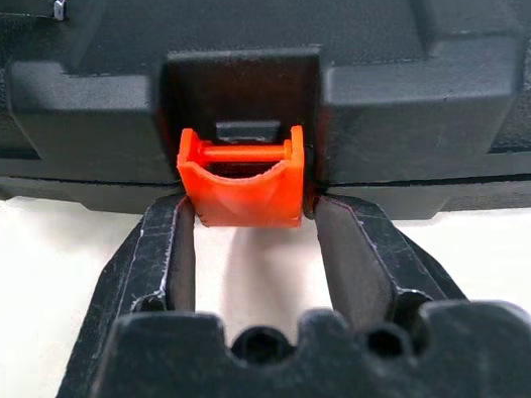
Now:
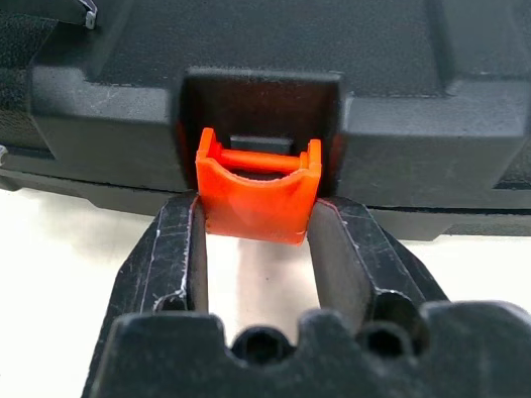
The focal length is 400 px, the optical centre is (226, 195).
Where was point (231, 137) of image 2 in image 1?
[217, 124]
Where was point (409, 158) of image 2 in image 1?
[397, 126]
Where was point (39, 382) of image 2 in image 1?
[40, 388]
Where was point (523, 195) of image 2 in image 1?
[519, 159]
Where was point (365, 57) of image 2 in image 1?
[344, 28]
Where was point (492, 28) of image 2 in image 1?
out of view
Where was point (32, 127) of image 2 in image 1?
[16, 127]
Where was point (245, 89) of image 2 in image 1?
[225, 70]
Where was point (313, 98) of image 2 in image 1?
[294, 73]
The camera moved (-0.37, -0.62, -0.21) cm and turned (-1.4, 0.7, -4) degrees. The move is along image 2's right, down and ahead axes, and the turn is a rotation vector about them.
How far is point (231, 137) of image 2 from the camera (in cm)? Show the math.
Same point in image 1: (217, 124)
Lens distortion: small
Corrected for the turn = (217, 124) rotated by (1.4, -0.7, 4) degrees = (217, 113)
Parallax in y = 113 - 137 = -24 px
Pixels from centre = 113 - 195 = -82 px
Depth = (focal length * move down - pixels from centre * move ahead) / parallax = (400 * (-0.62) - (-82) * (-0.21)) / (-24) = (-248 - 17.22) / (-24) = -265.22 / (-24) = 11.1 cm
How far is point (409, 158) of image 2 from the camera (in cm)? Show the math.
Same point in image 1: (397, 126)
Lens distortion: small
Corrected for the turn = (397, 126) rotated by (1.4, -0.7, 4) degrees = (397, 128)
Parallax in y = 128 - 158 = -30 px
Pixels from centre = 128 - 195 = -67 px
Depth = (focal length * move down - pixels from centre * move ahead) / parallax = (400 * (-0.62) - (-67) * (-0.21)) / (-30) = (-248 - 14.07) / (-30) = -262.07 / (-30) = 8.7 cm
